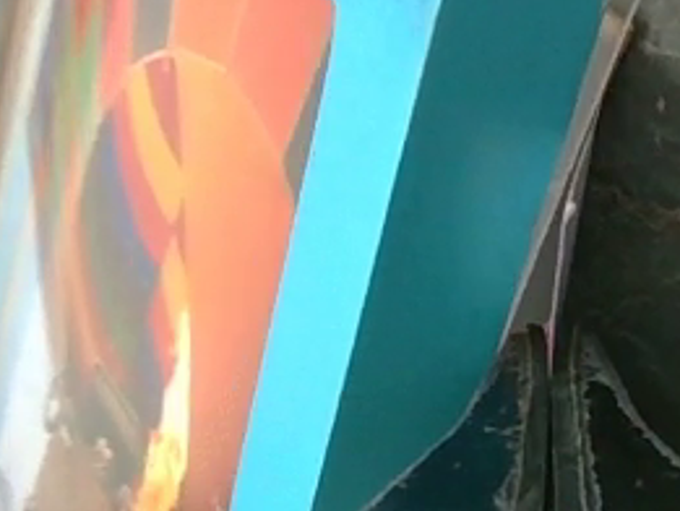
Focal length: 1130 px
The distance from the camera to the surface at (61, 462) comes out to 36 cm.
The image puts the surface at (597, 235) at a depth of 15 cm.
The z-distance from the camera to the surface at (324, 288) is 13 cm.
